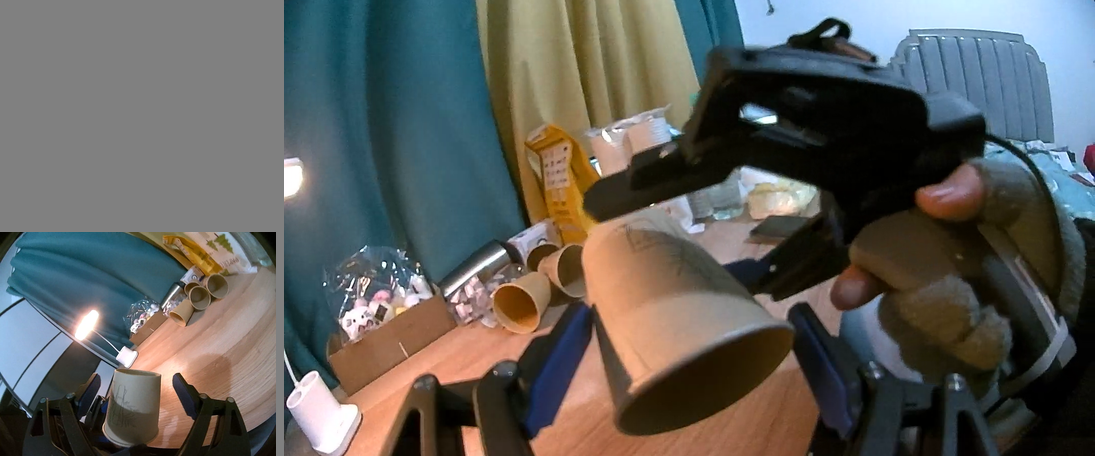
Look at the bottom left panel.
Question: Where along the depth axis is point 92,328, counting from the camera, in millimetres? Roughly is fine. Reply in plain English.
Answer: Point 92,328 is at a depth of 468 millimetres.

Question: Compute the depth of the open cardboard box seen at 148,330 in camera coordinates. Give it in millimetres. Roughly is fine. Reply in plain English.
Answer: The open cardboard box seen at 148,330 sits 562 millimetres from the camera.

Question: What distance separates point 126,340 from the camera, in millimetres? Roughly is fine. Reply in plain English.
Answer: In this image, the depth of point 126,340 is roughly 715 millimetres.

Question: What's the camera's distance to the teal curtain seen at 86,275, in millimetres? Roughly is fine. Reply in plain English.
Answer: The image puts the teal curtain seen at 86,275 at a depth of 492 millimetres.

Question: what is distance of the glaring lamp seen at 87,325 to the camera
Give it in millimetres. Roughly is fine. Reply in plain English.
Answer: The glaring lamp seen at 87,325 has a depth from the camera of 442 millimetres.

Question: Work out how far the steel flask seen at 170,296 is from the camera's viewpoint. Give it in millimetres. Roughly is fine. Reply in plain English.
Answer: The distance from the camera to the steel flask seen at 170,296 comes out to 448 millimetres.

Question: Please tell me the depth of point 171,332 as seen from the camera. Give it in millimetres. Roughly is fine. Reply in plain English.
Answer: Measured from the camera, point 171,332 is 392 millimetres away.

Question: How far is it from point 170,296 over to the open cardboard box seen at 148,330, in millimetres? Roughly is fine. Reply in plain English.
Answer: Measured in 3D, the distance from point 170,296 to the open cardboard box seen at 148,330 is 216 millimetres.

